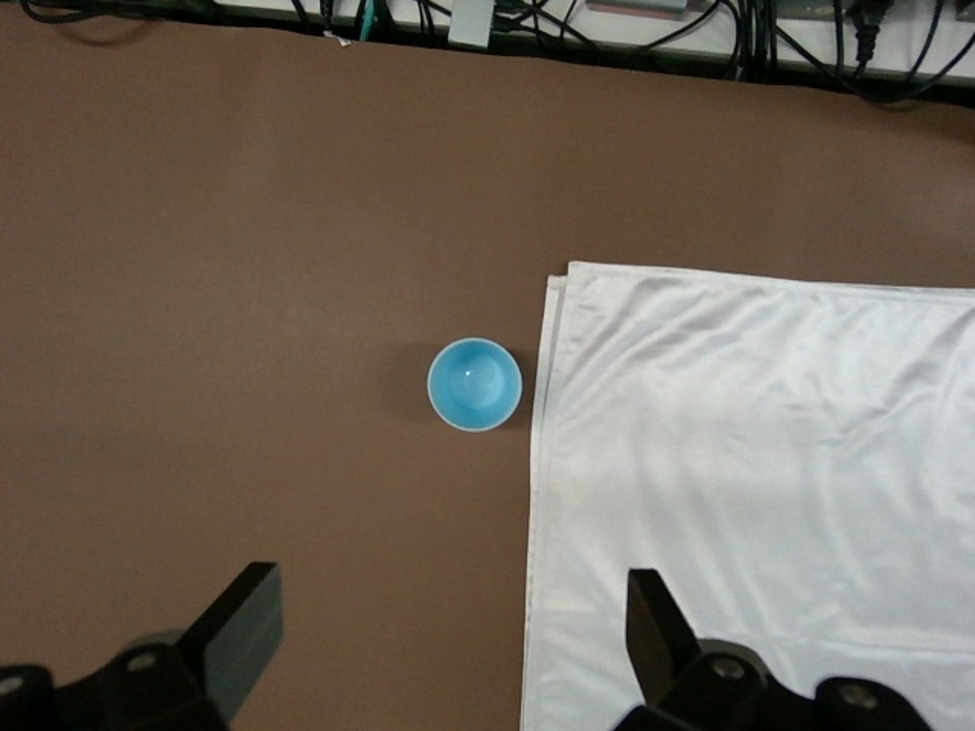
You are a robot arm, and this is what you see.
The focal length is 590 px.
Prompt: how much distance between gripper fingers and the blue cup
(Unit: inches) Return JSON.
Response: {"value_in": 15.7}

